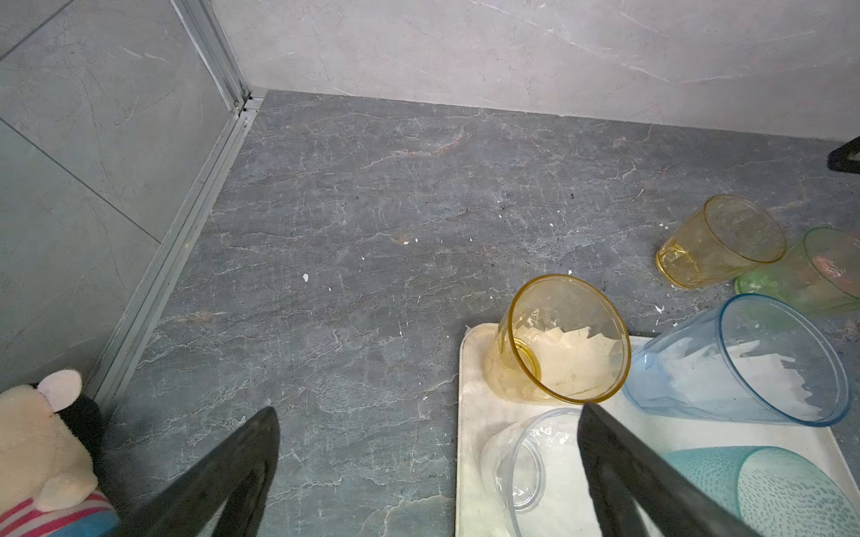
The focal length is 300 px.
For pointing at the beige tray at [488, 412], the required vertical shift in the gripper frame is down.
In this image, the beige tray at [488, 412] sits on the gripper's right.
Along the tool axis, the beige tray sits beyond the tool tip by 14.4 centimetres.
